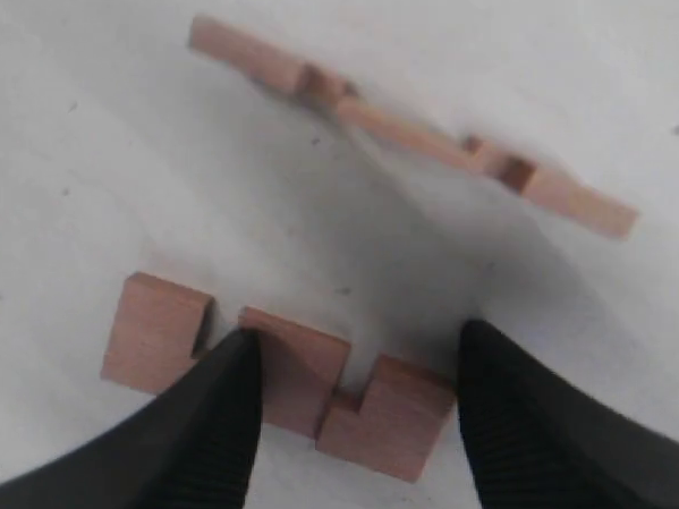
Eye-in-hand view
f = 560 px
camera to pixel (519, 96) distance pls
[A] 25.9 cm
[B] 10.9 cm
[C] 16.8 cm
[B] 10.9 cm

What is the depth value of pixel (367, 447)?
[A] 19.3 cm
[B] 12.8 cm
[B] 12.8 cm

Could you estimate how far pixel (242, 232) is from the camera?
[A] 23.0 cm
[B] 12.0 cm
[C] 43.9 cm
[B] 12.0 cm

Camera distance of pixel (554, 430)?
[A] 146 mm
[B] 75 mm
[B] 75 mm

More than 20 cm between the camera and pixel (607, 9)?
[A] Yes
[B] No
[B] No

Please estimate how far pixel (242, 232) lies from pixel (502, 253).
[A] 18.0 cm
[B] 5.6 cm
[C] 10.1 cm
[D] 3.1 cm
[B] 5.6 cm

